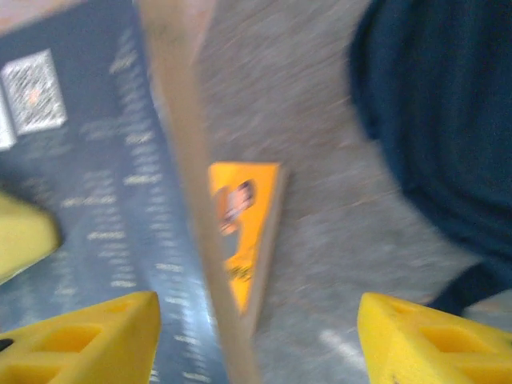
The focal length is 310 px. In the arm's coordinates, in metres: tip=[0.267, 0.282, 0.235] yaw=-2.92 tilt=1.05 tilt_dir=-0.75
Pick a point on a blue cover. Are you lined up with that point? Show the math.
Blue cover: pixel (164, 232)
Where the gripper would land if it went straight down: (454, 301)
Offset right in the picture ≈ -0.030 m
Offset up in the picture ≈ 0.025 m
Picture right, in the arm's axes = (cos(yaw), sin(yaw)) = (cos(-2.92), sin(-2.92)) = (-0.976, -0.220)
Picture up, in the arm's axes = (-sin(yaw), cos(yaw)) = (0.220, -0.976)
Move = offset right × picture right + offset up × picture up = -0.030 × (-0.976, -0.220) + 0.025 × (0.220, -0.976) = (0.035, -0.018) m
New position = tip + move = (0.267, 0.282) + (0.035, -0.018) = (0.302, 0.264) m
Distance to move = √(0.035² + (-0.018)²) = 0.039 m
Lined up (within 0.02 m)? 0.039 ≥ 0.02, so no
